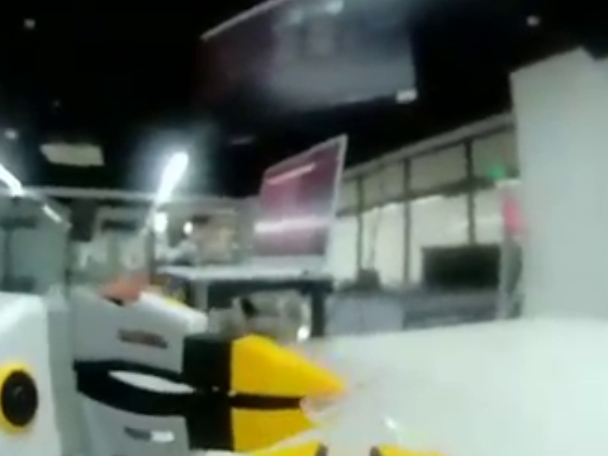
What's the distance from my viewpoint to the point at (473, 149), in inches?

approximately 158.4 in

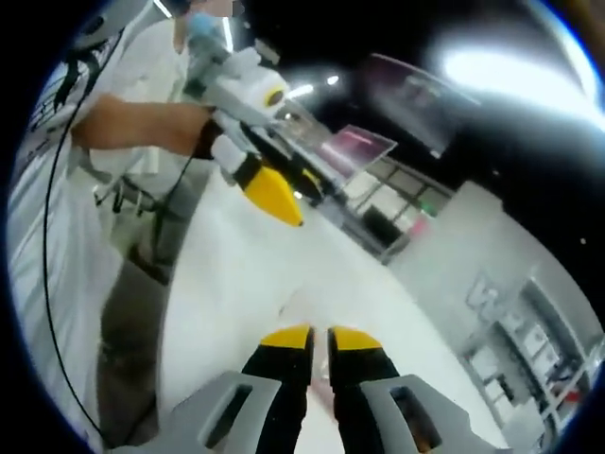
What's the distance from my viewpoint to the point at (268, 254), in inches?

approximately 9.3 in

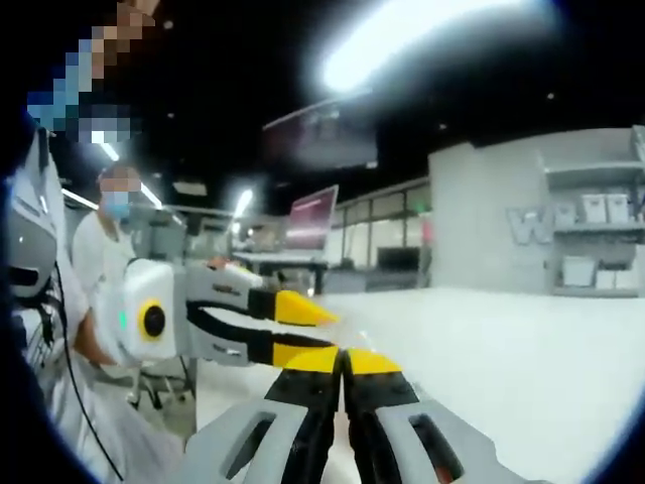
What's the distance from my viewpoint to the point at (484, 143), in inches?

approximately 95.7 in

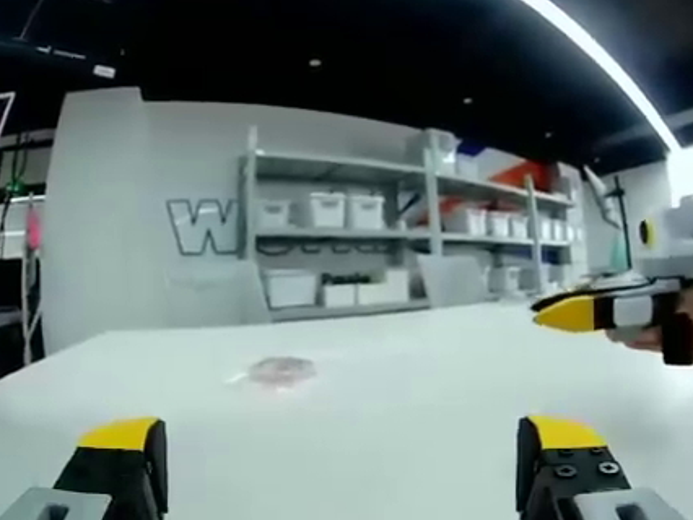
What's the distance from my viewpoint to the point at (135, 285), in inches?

approximately 99.1 in

